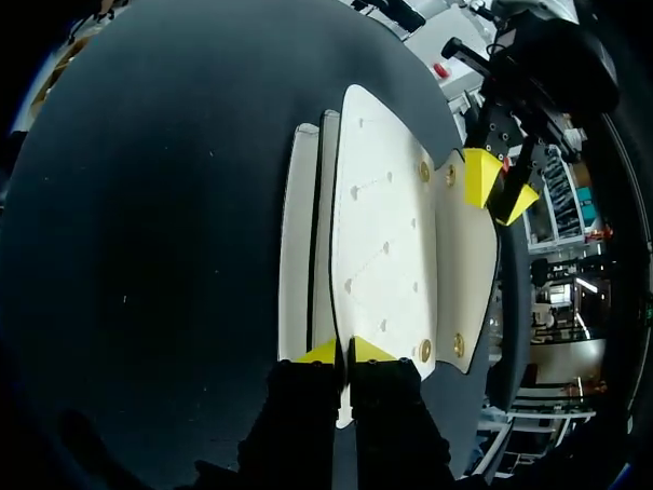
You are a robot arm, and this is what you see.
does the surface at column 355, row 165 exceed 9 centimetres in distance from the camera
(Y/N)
Y.
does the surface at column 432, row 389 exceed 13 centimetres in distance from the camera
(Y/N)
Y.
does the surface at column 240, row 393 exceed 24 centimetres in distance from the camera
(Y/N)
N.
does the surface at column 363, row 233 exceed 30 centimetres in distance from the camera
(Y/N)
N.
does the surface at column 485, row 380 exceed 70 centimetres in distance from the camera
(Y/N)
N.
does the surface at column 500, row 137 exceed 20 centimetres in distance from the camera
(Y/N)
N.
